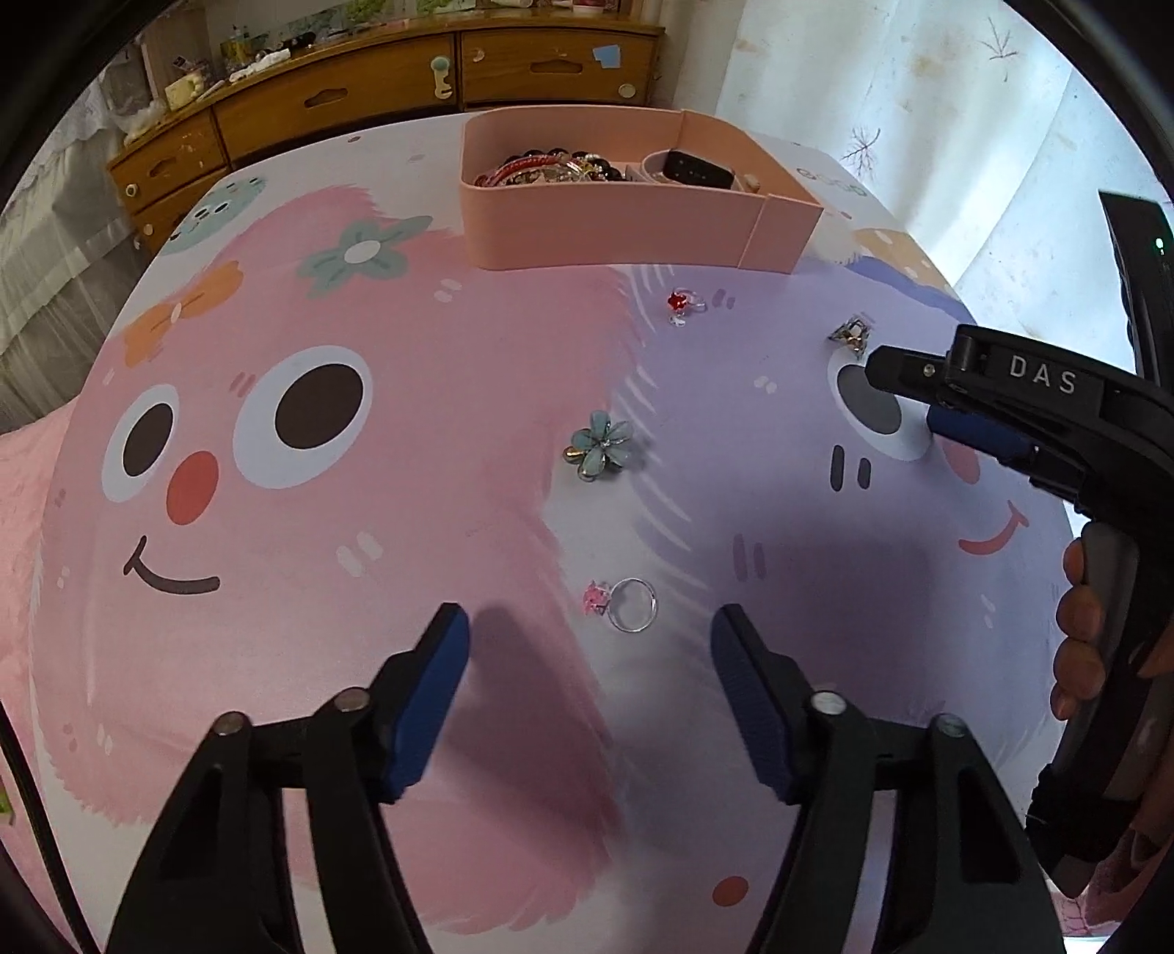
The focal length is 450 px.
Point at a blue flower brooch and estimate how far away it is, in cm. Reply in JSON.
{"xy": [601, 444], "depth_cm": 14.5}
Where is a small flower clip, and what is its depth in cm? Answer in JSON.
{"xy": [851, 335], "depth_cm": 18.7}
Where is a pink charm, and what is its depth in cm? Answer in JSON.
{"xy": [623, 605], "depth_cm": 13.6}
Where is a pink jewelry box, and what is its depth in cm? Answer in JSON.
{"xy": [623, 219], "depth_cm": 17.6}
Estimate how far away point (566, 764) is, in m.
0.116
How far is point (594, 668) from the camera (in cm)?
12.8
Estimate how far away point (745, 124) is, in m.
0.375
